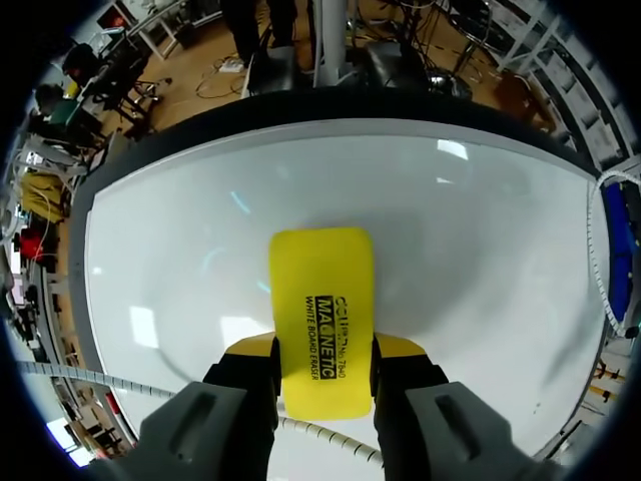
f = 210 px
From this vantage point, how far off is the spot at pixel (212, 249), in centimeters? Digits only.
13.2
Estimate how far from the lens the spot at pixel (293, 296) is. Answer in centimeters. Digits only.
9.2
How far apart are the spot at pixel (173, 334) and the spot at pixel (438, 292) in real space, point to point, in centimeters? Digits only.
20.0
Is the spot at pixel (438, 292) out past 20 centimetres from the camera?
No.
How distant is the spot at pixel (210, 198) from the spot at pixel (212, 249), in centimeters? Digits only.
3.7
